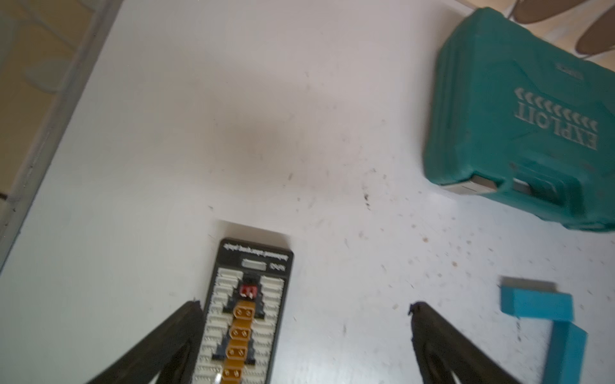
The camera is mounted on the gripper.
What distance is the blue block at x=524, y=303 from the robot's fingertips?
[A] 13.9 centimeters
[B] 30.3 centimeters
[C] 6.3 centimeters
[B]

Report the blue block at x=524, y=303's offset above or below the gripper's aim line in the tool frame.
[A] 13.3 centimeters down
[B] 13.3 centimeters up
[A]

